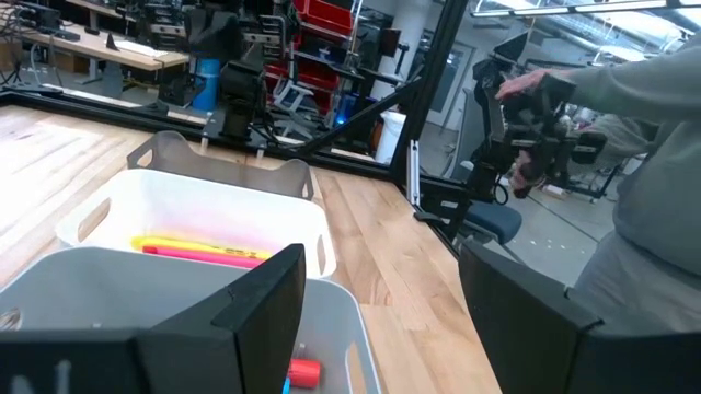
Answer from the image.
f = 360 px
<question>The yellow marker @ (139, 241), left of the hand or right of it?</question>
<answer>My answer: left.</answer>
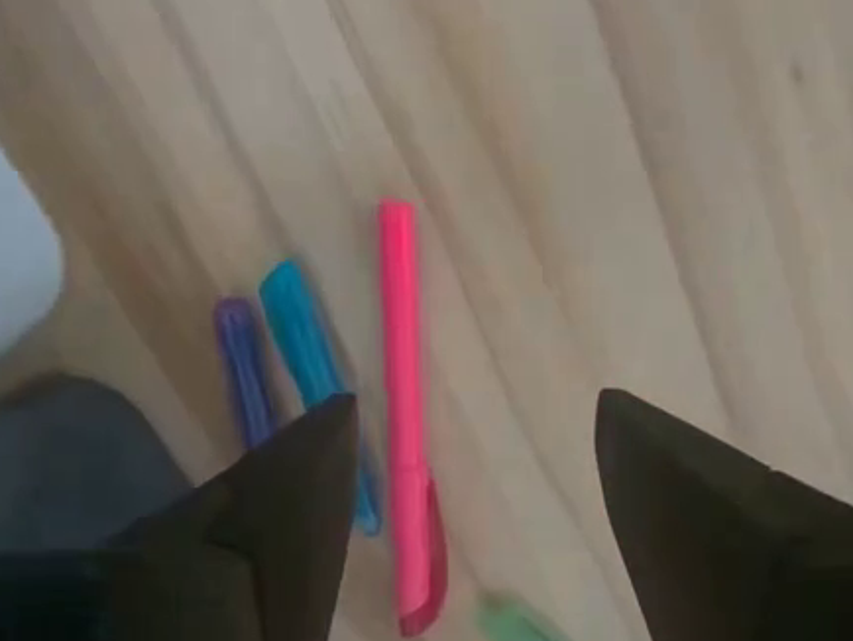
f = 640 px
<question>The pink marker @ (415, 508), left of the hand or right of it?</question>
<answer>My answer: left.</answer>
